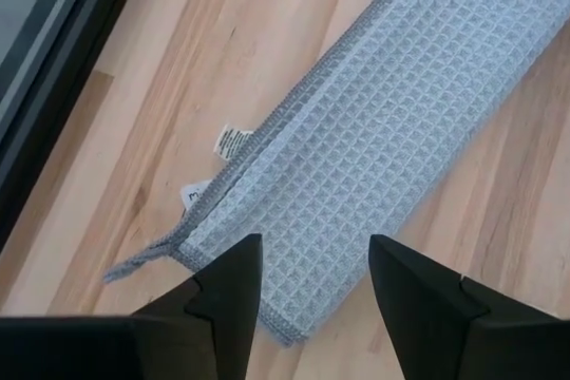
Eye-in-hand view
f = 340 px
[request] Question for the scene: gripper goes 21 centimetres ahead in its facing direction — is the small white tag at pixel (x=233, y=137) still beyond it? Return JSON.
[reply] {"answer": false}
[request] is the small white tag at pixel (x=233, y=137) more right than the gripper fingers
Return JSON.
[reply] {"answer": false}
